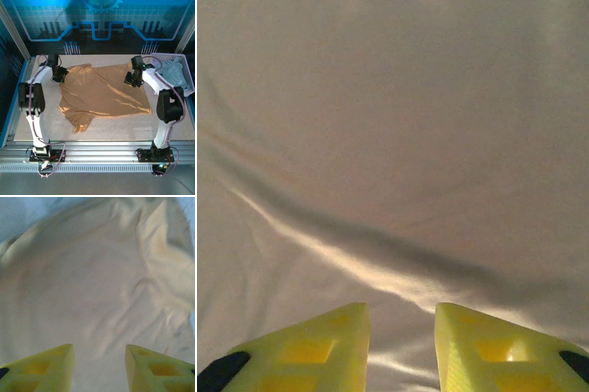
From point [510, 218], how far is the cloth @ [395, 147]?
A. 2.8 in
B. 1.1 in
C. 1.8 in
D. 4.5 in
A
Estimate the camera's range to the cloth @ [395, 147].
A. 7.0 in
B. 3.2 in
A
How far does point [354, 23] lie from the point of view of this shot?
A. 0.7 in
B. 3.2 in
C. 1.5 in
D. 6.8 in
D
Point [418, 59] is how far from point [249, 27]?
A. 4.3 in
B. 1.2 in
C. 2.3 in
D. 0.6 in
A
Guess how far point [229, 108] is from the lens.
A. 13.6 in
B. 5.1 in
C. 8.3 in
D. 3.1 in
C
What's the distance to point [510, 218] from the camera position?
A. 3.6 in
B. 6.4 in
B
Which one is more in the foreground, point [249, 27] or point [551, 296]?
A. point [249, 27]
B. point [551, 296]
B
